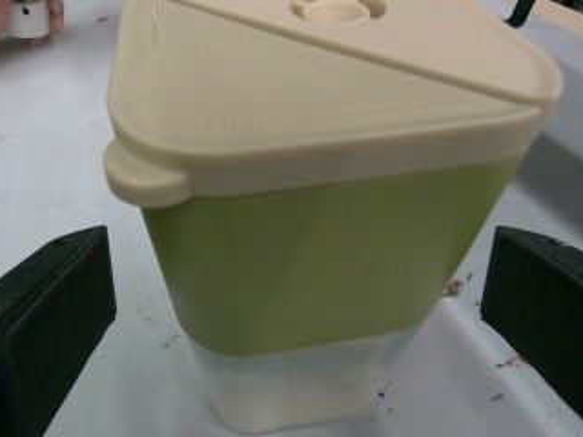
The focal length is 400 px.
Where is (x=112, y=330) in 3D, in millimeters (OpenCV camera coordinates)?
(-73, 46, 156)

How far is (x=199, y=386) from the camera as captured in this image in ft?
0.47

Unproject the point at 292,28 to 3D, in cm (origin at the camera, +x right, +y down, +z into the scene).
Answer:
(0.0, -3.0, 6.2)

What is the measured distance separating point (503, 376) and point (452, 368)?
0.060ft

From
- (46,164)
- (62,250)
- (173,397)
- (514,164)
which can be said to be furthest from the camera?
(46,164)

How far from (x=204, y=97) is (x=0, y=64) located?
0.34 m

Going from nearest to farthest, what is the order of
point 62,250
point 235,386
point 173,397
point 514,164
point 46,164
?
point 514,164, point 62,250, point 235,386, point 173,397, point 46,164

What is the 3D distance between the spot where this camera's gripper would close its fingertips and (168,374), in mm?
77

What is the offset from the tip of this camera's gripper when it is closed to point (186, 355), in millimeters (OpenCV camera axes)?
(-41, 47, 38)

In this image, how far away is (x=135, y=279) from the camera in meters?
0.17

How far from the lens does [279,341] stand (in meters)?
0.08

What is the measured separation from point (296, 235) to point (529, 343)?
61 mm

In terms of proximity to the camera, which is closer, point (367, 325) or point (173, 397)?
point (367, 325)

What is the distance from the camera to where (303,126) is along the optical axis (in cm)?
4.5

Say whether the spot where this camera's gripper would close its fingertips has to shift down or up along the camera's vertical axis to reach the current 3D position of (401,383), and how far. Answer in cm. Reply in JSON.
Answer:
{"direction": "down", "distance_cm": 5.4}

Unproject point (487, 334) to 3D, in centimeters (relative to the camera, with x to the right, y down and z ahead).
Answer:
(7.7, 4.6, 16.3)

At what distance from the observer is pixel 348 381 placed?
0.11m

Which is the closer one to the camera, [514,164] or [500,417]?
[514,164]

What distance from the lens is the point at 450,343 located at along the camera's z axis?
16.0cm

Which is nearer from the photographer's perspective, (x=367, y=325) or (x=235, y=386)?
(x=367, y=325)

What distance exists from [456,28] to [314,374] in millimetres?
78

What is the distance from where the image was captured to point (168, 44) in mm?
57

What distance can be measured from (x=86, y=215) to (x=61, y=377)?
14.6 centimetres

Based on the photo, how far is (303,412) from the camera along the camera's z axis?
0.12 m

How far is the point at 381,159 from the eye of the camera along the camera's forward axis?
47mm

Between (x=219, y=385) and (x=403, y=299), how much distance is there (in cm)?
5.5

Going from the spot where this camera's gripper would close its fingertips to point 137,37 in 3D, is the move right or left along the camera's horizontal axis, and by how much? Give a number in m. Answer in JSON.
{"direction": "left", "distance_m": 0.023}
